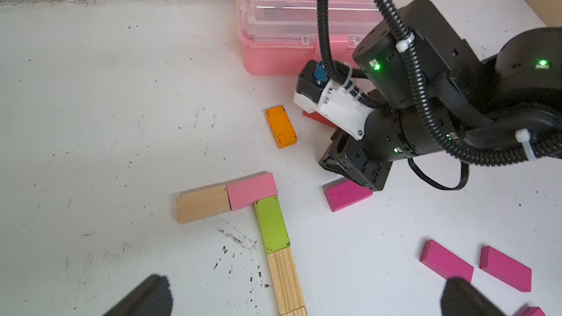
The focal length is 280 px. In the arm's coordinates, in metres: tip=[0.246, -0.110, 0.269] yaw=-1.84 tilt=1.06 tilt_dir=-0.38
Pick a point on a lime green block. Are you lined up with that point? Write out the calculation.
Lime green block: pixel (272, 224)
Where the gripper would land if lowered vertically: (266, 315)
Gap right in the image: about -0.001 m
Gap up in the image: about 0.086 m
Image right, in the arm's axes = (cos(yaw), sin(yaw)) = (cos(-1.84), sin(-1.84)) = (-0.266, -0.964)
Image up, in the arm's axes = (-sin(yaw), cos(yaw)) = (0.964, -0.266)
Move = gap right * image right + gap up * image up = -0.001 * (-0.266, -0.964) + 0.086 * (0.964, -0.266) = (0.083, -0.022) m
New position = tip + move = (0.246, -0.110) + (0.083, -0.022) = (0.329, -0.132) m
Length of the move = sqrt(0.083^2 + (-0.022)^2) = 0.086 m
Lined up (within 0.02 m)? 0.086 >= 0.02, so no
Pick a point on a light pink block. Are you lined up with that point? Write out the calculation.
Light pink block: pixel (253, 190)
Where the gripper would land if lowered vertically: (266, 315)
Gap right in the image: about -0.027 m
Gap up in the image: about 0.124 m
Image right, in the arm's axes = (cos(yaw), sin(yaw)) = (cos(-1.84), sin(-1.84)) = (-0.266, -0.964)
Image up, in the arm's axes = (-sin(yaw), cos(yaw)) = (0.964, -0.266)
Move = gap right * image right + gap up * image up = -0.027 * (-0.266, -0.964) + 0.124 * (0.964, -0.266) = (0.127, -0.007) m
New position = tip + move = (0.246, -0.110) + (0.127, -0.007) = (0.373, -0.117) m
Length of the move = sqrt(0.127^2 + (-0.007)^2) = 0.127 m
Lined up (within 0.02 m)? 0.127 >= 0.02, so no
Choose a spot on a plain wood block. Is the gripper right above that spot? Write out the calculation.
Plain wood block: pixel (202, 203)
Where the gripper would land if lowered vertically: (266, 315)
Gap right in the image: about -0.084 m
Gap up in the image: about 0.106 m
Image right, in the arm's axes = (cos(yaw), sin(yaw)) = (cos(-1.84), sin(-1.84)) = (-0.266, -0.964)
Image up, in the arm's axes = (-sin(yaw), cos(yaw)) = (0.964, -0.266)
Move = gap right * image right + gap up * image up = -0.084 * (-0.266, -0.964) + 0.106 * (0.964, -0.266) = (0.125, 0.053) m
New position = tip + move = (0.246, -0.110) + (0.125, 0.053) = (0.371, -0.057) m
Length of the move = sqrt(0.125^2 + 0.053^2) = 0.136 m
Lined up (within 0.02 m)? 0.136 >= 0.02, so no
